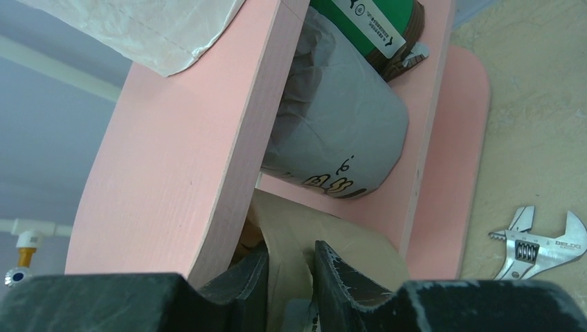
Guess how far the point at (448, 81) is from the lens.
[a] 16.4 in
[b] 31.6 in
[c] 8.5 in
[a] 16.4 in

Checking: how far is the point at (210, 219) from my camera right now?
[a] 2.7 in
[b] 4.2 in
[b] 4.2 in

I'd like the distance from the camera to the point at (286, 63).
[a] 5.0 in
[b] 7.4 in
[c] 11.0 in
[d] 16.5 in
[a] 5.0 in

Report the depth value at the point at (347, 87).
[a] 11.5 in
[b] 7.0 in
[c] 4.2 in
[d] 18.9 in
[b] 7.0 in

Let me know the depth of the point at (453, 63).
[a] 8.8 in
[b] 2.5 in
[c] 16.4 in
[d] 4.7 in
[c] 16.4 in

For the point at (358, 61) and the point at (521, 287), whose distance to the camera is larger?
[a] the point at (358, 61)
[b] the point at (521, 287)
[a] the point at (358, 61)

